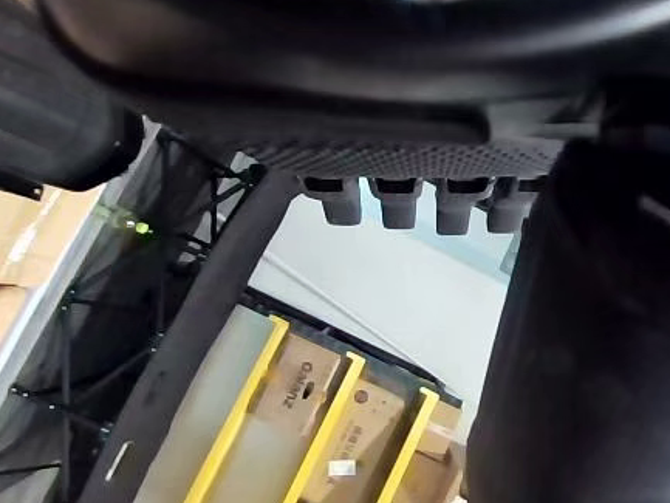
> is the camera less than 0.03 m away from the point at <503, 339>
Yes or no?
No
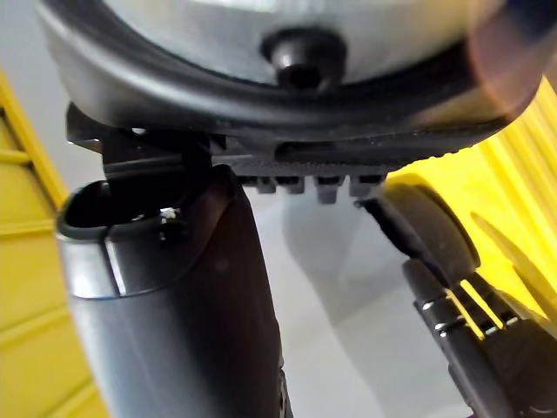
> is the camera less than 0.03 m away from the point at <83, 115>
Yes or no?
No
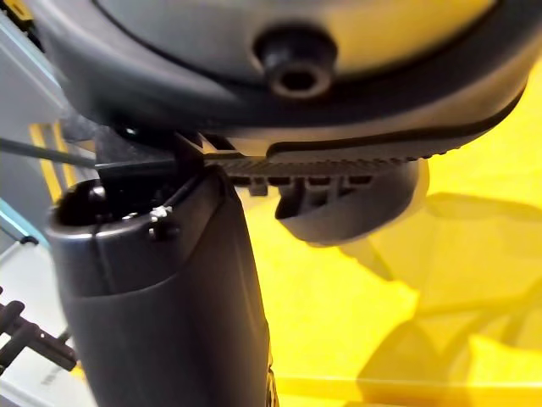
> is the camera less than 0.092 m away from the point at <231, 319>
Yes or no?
Yes
